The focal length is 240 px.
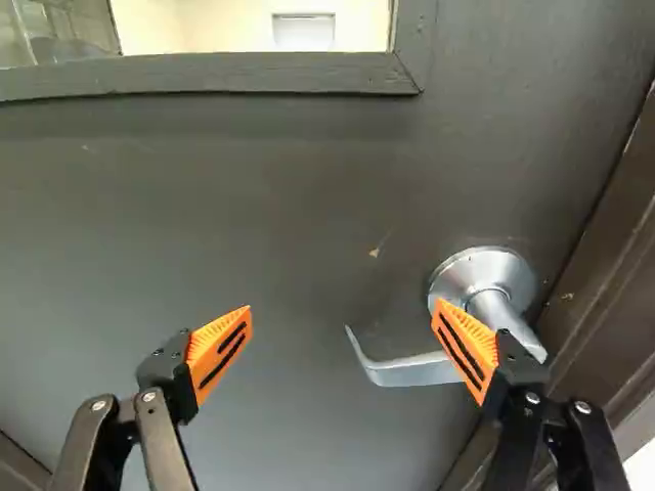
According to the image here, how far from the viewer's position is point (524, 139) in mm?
155

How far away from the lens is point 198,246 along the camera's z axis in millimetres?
208

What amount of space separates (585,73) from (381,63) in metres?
0.121

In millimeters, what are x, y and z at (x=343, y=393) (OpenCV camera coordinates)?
(9, 162, 290)

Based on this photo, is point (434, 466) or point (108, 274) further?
point (434, 466)

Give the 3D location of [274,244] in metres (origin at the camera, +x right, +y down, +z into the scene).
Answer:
(-0.051, -0.010, 0.203)

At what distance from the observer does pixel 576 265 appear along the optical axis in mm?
182

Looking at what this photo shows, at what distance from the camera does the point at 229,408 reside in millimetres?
320

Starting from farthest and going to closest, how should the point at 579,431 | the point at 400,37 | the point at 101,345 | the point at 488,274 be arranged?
the point at 101,345
the point at 488,274
the point at 400,37
the point at 579,431

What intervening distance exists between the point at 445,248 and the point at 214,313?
223 mm

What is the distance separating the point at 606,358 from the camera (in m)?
0.166

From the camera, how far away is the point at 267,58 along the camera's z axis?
5.44 inches

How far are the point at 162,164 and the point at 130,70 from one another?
0.188 feet

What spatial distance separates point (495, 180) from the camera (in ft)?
0.548

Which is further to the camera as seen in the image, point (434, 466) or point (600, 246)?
point (434, 466)

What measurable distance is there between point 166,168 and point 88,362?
296 millimetres

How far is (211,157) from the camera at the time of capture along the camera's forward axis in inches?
6.85

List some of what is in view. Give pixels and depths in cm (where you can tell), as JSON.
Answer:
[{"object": "lever handle", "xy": [415, 371]}, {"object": "door", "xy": [256, 225], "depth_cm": 19.6}]
